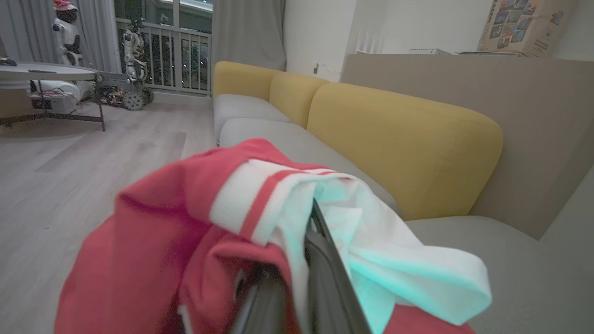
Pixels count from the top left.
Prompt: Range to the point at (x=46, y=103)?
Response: 198cm.

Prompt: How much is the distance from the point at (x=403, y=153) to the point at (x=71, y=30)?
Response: 345cm.

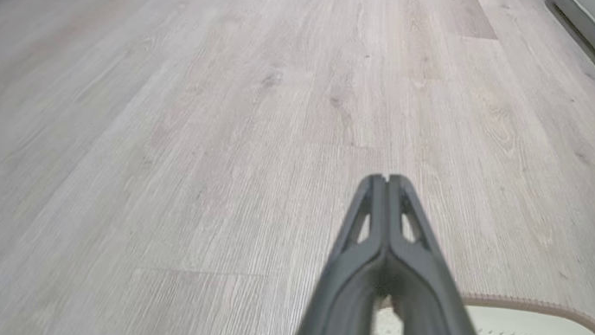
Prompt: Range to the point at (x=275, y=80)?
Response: 104cm.

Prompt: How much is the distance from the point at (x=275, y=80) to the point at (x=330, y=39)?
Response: 27cm.

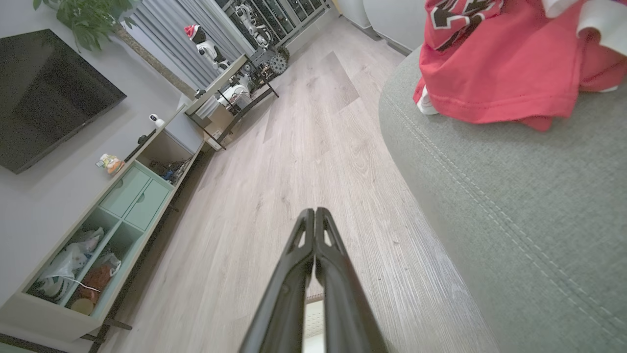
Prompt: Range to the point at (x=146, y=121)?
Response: 234cm.

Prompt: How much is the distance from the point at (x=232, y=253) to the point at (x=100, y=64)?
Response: 243cm.

